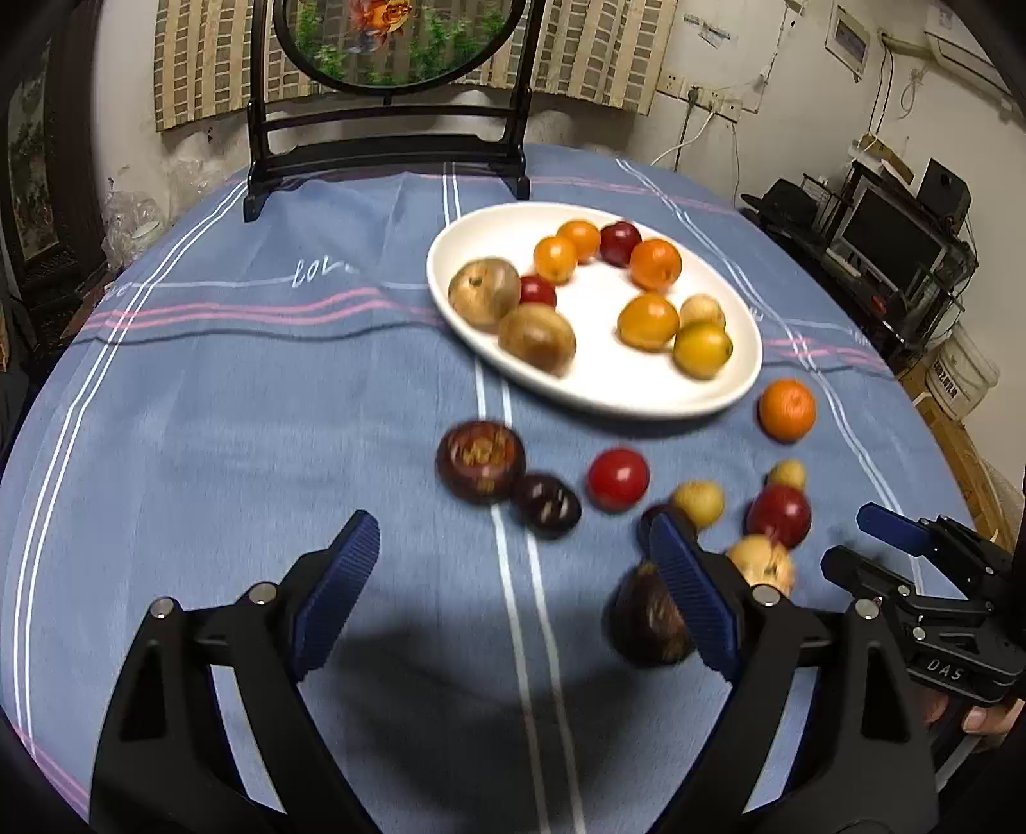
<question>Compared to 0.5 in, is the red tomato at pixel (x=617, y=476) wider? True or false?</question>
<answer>true</answer>
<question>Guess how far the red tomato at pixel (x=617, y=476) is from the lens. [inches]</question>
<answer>about 6.8 in</answer>
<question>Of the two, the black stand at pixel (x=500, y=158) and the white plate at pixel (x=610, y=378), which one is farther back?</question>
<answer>the black stand</answer>
